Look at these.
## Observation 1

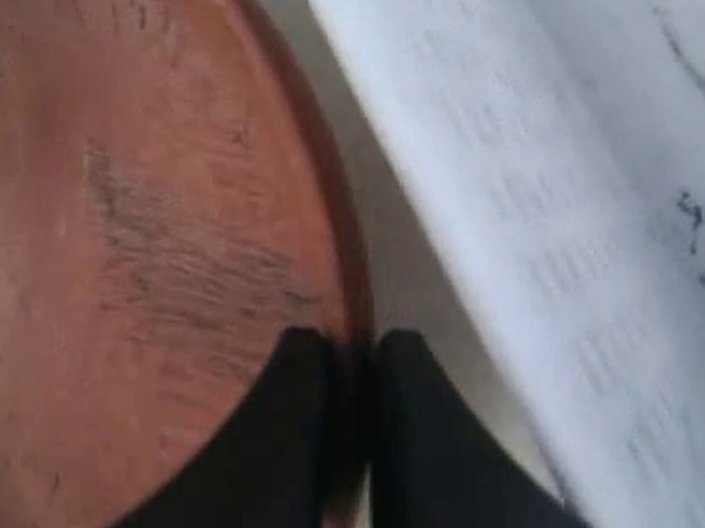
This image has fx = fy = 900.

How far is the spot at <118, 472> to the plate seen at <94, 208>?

2 in

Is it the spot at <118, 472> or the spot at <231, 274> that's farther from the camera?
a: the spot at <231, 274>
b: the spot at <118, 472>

b

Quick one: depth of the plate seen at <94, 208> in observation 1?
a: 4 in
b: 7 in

b

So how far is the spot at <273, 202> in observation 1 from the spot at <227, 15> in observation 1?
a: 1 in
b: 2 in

a

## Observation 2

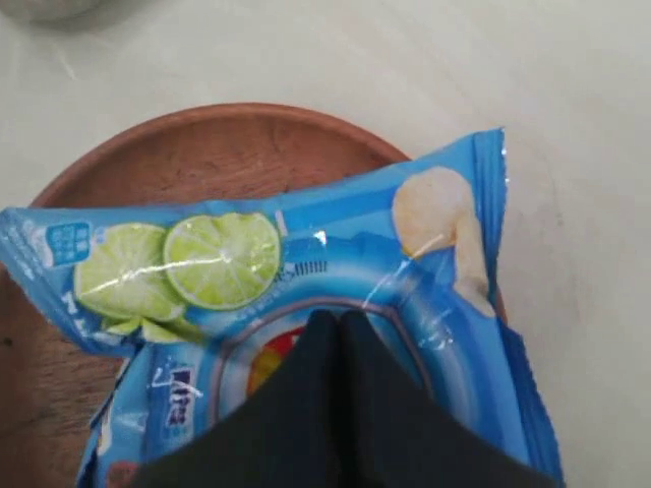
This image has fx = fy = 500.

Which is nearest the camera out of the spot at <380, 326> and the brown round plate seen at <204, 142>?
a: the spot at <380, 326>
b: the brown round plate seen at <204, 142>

a

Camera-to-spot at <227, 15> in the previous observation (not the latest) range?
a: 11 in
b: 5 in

b

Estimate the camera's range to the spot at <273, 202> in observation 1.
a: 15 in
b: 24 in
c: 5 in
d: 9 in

c

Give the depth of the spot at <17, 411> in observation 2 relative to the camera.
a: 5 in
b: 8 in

a

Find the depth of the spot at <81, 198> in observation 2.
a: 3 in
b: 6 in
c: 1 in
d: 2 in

b

